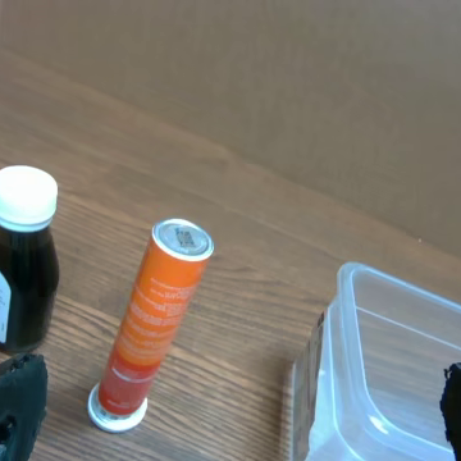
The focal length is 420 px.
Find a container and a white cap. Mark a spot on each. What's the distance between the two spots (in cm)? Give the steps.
Container: at (393, 332), depth ≈ 29.4 cm
White cap: at (24, 186), depth ≈ 20.5 cm
Offset across the image ≈ 23.4 cm
Depth offset = 29.4 - 20.5 = 8.9 cm
Straight-line distance = sqrt(offset across the image^2 + depth offset^2) = sqrt(23.4^2 + 8.9^2) = 25.0 cm
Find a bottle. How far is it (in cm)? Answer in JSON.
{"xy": [16, 269], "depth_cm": 21.5}
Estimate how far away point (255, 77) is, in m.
0.556
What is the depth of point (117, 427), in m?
0.236
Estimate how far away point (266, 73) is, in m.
0.551
